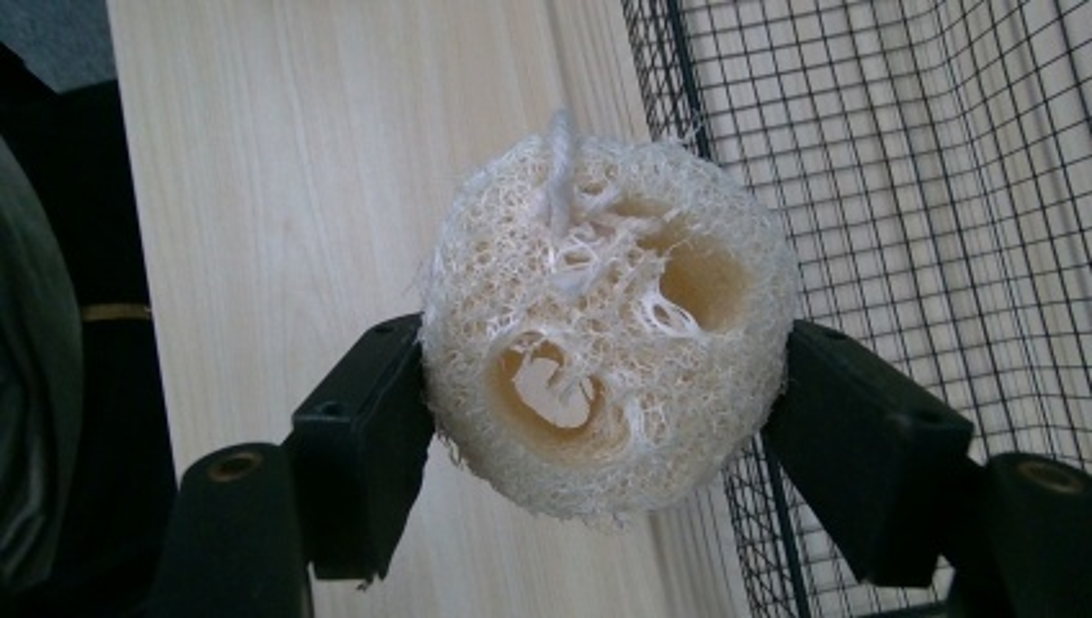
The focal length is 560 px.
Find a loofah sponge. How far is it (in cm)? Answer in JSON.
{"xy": [611, 284], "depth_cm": 8.2}
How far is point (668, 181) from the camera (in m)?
0.083
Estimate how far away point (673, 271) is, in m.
0.087
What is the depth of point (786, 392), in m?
0.090
